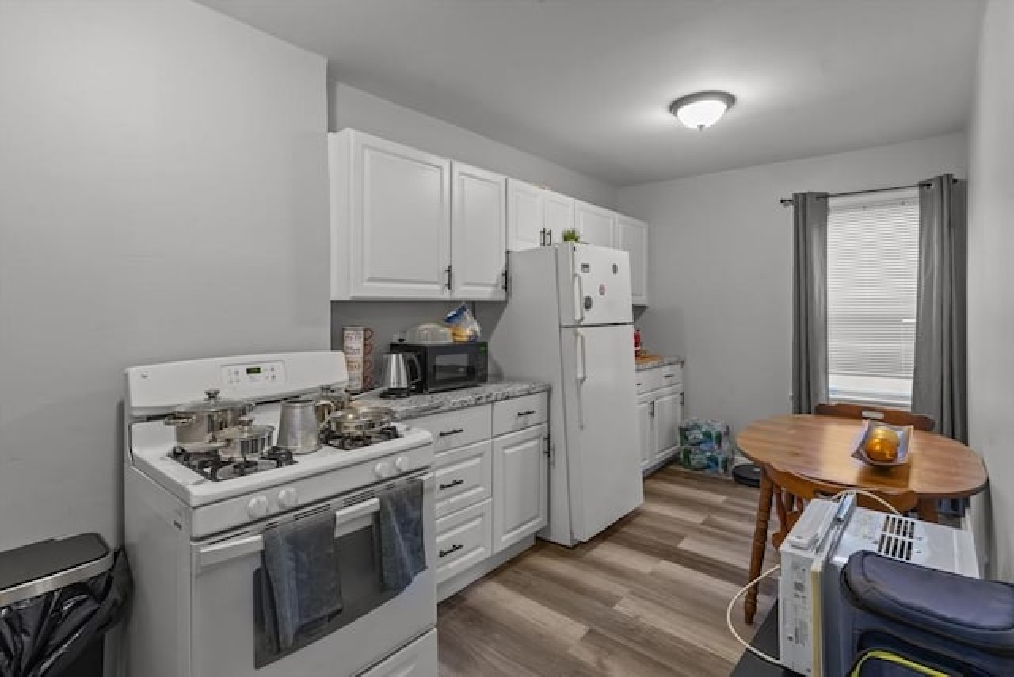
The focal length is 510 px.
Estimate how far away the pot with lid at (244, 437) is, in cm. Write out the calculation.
Edge pixels: (216, 439), (272, 439)
Physical size ≈ 16.2 cm
Apparent size = 272 − 216 = 56 px
Depth = focal length × physical size ÷ apparent size = 510 × 16.2 ÷ 56 = 147.5 cm
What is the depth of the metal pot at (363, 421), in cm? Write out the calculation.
Edge pixels: (325, 424), (393, 419)
Physical size ≈ 22.9 cm
Apparent size = √((393 − 325)² + (424 − 419)²) = 68 px
Depth = focal length × physical size ÷ apparent size = 510 × 22.9 ÷ 68 = 171.8 cm
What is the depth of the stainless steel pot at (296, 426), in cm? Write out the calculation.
Edge pixels: (298, 398), (298, 455)
Physical size ≈ 17.9 cm
Apparent size = 455 − 398 = 57 px
Depth = focal length × physical size ÷ apparent size = 510 × 17.9 ÷ 57 = 160.2 cm
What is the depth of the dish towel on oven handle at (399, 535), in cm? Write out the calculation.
Edge pixels: (397, 483), (402, 591)
Physical size ≈ 34.3 cm
Apparent size = √((402 − 397)² + (591 − 483)²) = 108 px
Depth = focal length × physical size ÷ apparent size = 510 × 34.3 ÷ 108 = 162.0 cm
